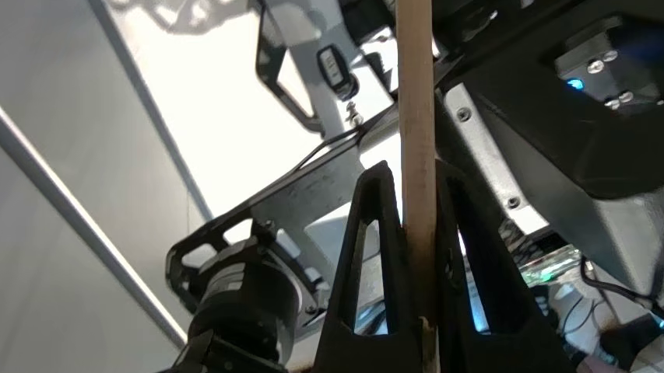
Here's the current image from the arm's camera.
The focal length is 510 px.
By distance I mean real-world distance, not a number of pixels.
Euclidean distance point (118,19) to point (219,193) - 43.4 cm
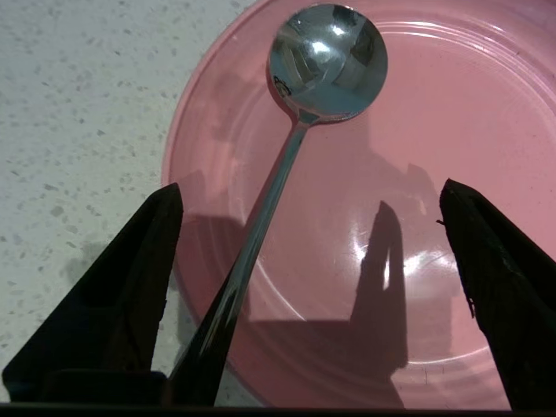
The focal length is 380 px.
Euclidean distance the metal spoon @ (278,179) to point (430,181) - 6.4 cm
